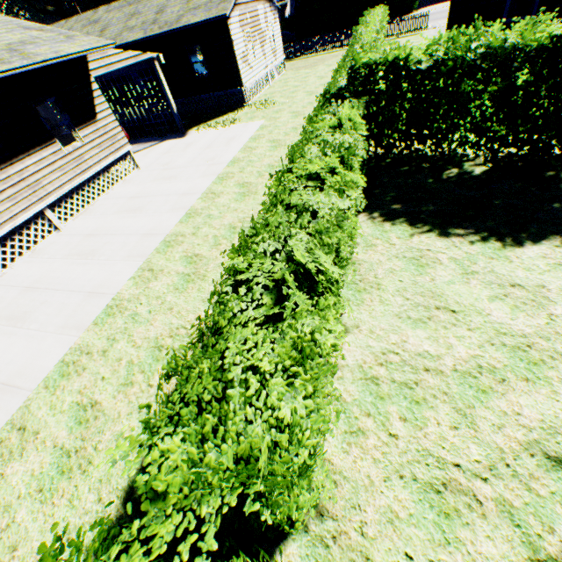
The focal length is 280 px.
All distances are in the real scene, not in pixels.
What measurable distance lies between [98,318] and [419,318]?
6.84 m

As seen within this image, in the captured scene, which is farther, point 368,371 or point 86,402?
point 86,402

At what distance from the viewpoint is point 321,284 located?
3.31m

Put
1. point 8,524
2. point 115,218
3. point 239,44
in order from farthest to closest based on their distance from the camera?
point 239,44 > point 115,218 > point 8,524

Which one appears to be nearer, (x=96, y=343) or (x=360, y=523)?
(x=360, y=523)

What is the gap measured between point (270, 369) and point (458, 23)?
17.1 m

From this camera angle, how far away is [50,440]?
15.2ft

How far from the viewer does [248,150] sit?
492 inches

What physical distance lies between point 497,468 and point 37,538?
19.2ft

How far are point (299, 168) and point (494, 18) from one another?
43.7 ft

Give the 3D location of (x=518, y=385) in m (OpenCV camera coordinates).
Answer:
(3.23, 1.43, 3.82)

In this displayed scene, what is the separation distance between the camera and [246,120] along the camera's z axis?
16.1 metres

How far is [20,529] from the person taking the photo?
380 centimetres

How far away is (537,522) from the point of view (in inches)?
114

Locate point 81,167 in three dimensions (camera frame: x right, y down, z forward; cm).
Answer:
(-777, -442, 1093)

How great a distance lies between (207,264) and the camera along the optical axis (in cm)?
716

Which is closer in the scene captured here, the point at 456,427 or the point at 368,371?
the point at 456,427

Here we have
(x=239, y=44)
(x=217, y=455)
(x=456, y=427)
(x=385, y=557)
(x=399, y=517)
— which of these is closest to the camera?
(x=217, y=455)

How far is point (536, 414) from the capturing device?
3557 mm

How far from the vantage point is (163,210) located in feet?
32.5

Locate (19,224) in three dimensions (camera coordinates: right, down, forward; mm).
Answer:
(-8556, -1855, 9203)

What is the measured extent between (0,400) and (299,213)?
6.67 meters

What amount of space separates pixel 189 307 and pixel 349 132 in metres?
4.94
